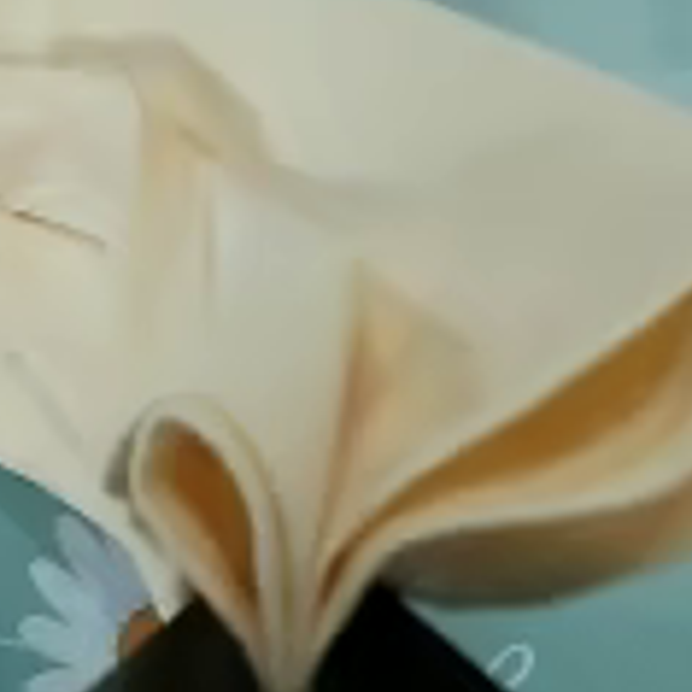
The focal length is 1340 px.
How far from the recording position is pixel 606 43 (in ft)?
1.147

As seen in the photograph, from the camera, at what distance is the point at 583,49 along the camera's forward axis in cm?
35.2

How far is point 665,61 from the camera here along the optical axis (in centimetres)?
34.3

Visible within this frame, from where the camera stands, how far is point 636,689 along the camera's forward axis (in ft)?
1.149

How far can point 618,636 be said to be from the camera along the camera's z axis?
0.352m

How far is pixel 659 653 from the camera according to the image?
34.7 cm
